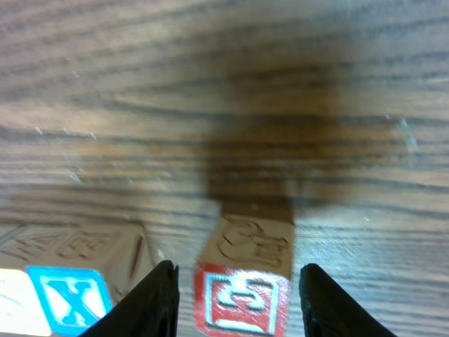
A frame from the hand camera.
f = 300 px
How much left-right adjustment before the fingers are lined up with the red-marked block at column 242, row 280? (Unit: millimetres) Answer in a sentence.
The arm's lateral step to align the jaws with the red-marked block at column 242, row 280 is 1 mm left.

